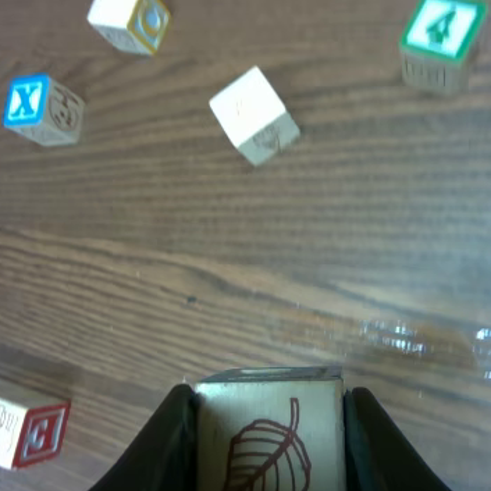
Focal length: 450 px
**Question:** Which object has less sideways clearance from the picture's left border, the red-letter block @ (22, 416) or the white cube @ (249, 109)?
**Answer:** the red-letter block

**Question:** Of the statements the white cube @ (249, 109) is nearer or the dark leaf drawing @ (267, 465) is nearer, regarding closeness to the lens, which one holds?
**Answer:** the dark leaf drawing is nearer

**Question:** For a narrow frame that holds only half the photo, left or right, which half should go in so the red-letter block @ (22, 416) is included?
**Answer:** left

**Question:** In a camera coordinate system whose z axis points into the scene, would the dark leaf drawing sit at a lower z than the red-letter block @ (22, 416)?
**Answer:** yes

